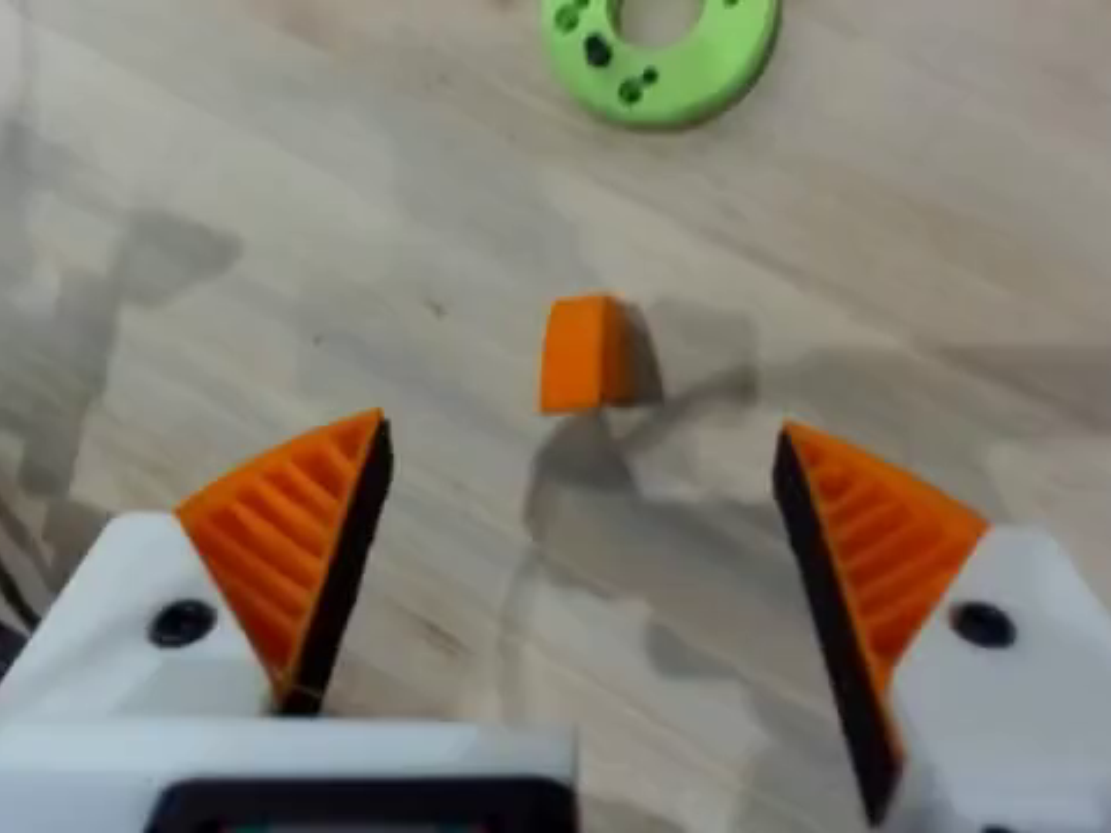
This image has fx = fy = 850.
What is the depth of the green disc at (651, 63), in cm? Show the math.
Real size ≈ 8.0 cm
Edge pixels: (554, 63), (764, 63)
Size in the image = 764 - 554 = 210 px
Depth = focal length · real size / size in the image = 850 · 8.0 / 210 = 32.4 cm
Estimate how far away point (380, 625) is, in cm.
37.8
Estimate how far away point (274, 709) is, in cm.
10.9
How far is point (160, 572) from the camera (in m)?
0.127
